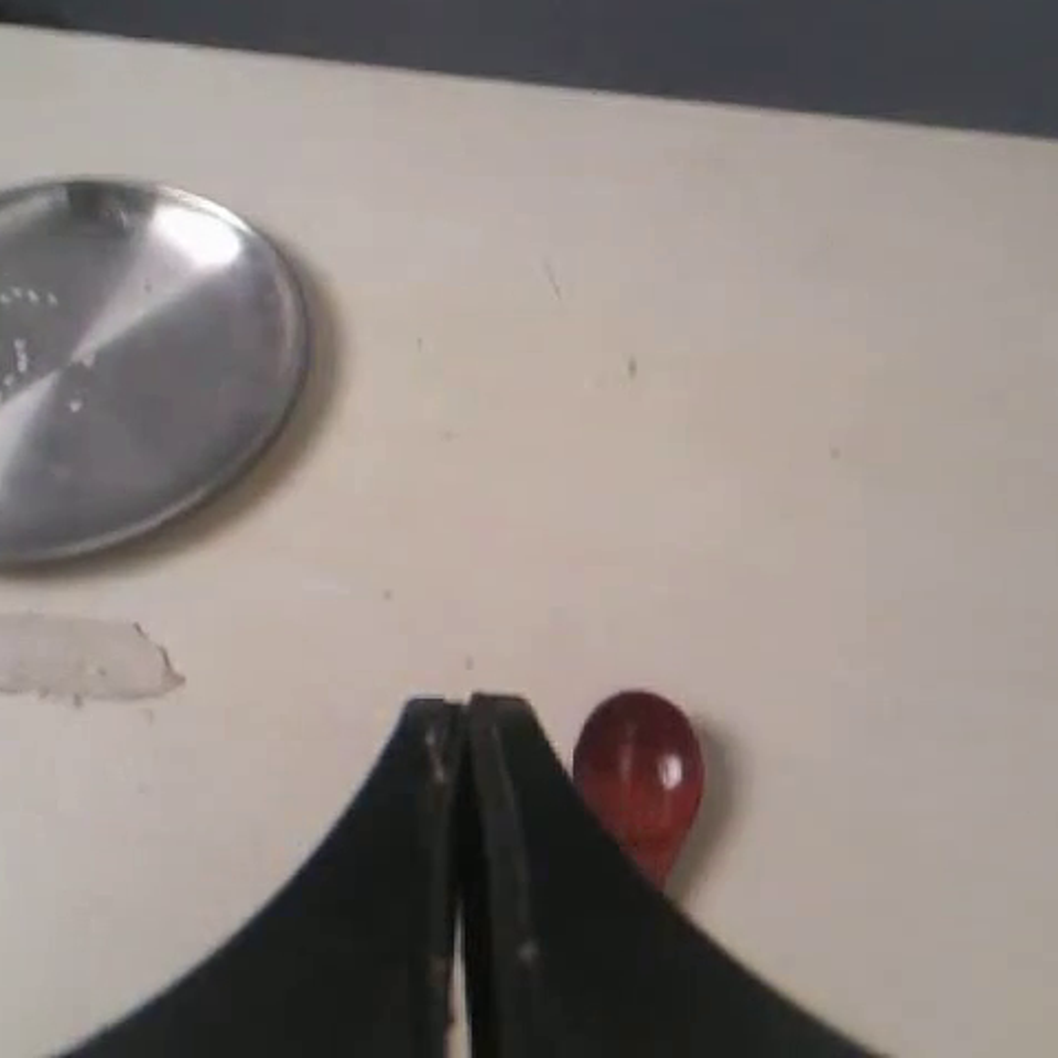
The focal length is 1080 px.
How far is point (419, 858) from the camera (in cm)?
8.3
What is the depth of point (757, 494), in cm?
40.5
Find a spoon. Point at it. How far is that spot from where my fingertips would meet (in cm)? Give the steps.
Where the fingertips would meet: pixel (470, 771), depth ≈ 12.0 cm
Spoon: pixel (638, 761), depth ≈ 32.9 cm
Ahead = object depth − fingertip depth = 32.9 − 12.0 = 20.9 cm
Right of the fingertips ≈ 5.0 cm
Down from the fingertips ≈ 5.2 cm
Straight-line distance = √(ahead² + right² + down²) = √(20.9² + 5.0² + 5.2²) = 22.1 cm
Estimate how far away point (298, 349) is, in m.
0.434
